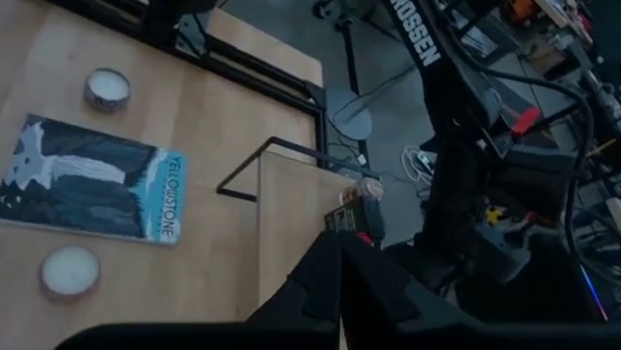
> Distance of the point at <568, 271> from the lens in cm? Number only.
184.0
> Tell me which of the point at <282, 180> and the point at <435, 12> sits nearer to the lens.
point at <435, 12>
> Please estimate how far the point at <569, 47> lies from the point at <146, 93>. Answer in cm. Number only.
653.4
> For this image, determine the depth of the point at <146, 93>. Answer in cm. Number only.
60.4
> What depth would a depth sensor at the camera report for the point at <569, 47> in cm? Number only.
542.7
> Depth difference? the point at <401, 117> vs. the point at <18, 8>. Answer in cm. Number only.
211.3
